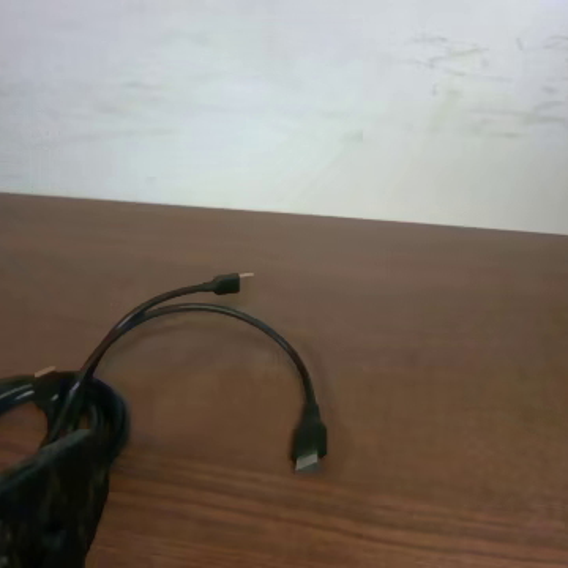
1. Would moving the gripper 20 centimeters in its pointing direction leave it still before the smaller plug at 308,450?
No
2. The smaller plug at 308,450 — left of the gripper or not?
Yes
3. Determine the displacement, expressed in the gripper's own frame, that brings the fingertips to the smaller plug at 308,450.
Left 3.1 centimeters, down 14.7 centimeters, forward 16.4 centimeters
